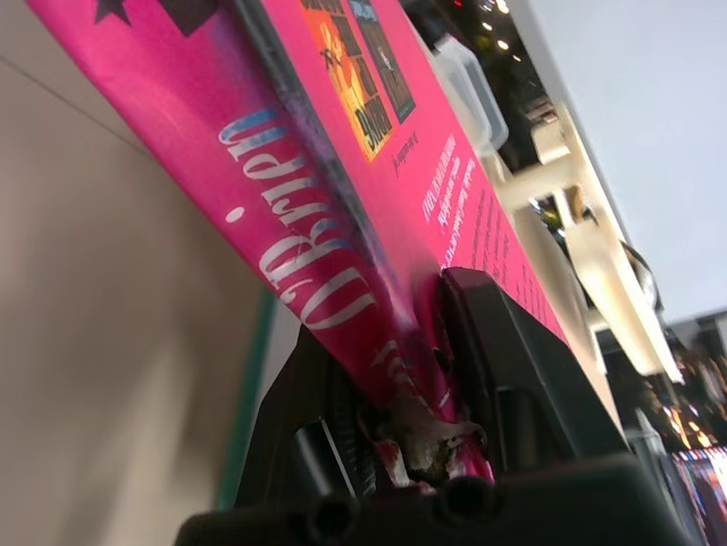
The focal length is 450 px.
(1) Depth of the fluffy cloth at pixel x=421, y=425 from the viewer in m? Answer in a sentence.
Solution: There isn't a fluffy cloth in this view.
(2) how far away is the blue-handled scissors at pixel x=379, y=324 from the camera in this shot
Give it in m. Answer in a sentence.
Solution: I can't tell, because I don't see any blue-handled scissors.
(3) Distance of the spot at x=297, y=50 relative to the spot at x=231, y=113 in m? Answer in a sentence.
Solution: They're about 0.02 meters apart.
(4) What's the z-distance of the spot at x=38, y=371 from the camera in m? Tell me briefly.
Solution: 0.09 meters, roughly.
